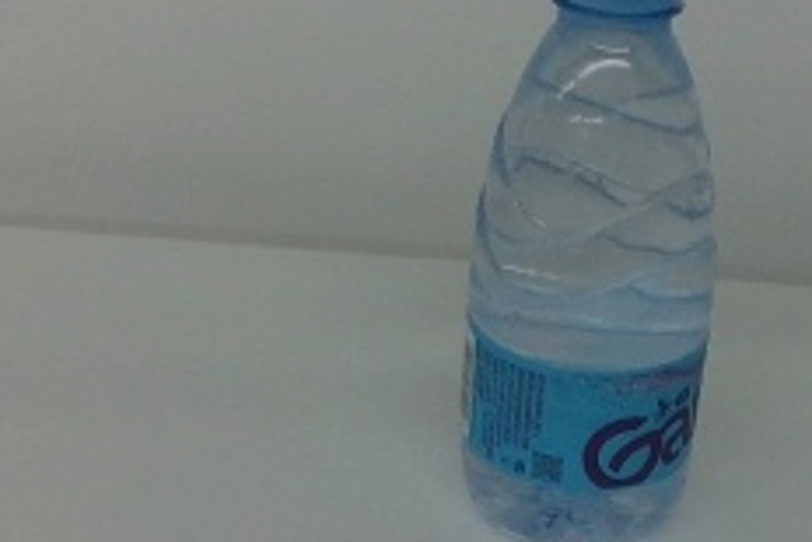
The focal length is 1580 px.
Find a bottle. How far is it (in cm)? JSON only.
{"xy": [593, 215], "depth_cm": 38.4}
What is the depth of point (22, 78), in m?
0.617
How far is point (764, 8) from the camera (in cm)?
60.5
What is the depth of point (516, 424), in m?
0.404
